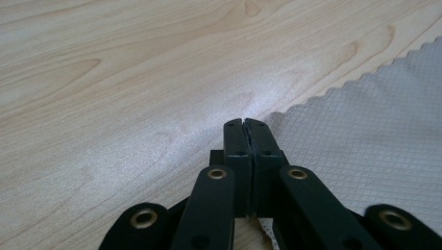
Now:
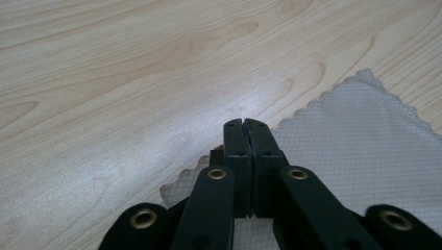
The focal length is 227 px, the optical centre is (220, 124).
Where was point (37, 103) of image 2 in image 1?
[99, 60]
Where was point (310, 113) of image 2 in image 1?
[378, 77]
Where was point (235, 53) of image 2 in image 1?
[293, 15]
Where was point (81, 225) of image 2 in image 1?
[148, 177]
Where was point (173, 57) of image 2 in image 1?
[230, 19]
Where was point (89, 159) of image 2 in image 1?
[151, 115]
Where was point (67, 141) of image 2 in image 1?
[130, 97]
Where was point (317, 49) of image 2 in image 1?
[384, 11]
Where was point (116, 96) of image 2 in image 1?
[174, 55]
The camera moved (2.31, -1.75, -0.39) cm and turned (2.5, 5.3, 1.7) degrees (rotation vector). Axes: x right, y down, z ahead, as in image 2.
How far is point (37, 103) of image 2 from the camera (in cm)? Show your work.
Same point in image 1: (99, 60)
Lens distortion: small
With the camera's turn undone = (99, 60) rotated by (-2.5, -5.3, -1.7) degrees = (70, 71)
Shift in x = 70 - 37 = 33 px
Pixels from centre = 70 - 220 = -150 px
Depth = (focal length · move right - pixels from centre · move ahead) / shift = (227 · 2.31 - (-150) · (-0.39)) / 33 = (524.37 - 58.5) / 33 = 465.87 / 33 = 14.1 cm
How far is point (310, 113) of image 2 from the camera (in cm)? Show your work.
Same point in image 1: (378, 77)
Lens distortion: small
With the camera's turn undone = (378, 77) rotated by (-2.5, -5.3, -1.7) degrees = (346, 86)
Shift in x = 346 - 310 = 36 px
Pixels from centre = 346 - 220 = 126 px
Depth = (focal length · move right - pixels from centre · move ahead) / shift = (227 · 2.31 - 126 · (-0.39)) / 36 = (524.37 - (-49.14)) / 36 = 573.51 / 36 = 15.9 cm
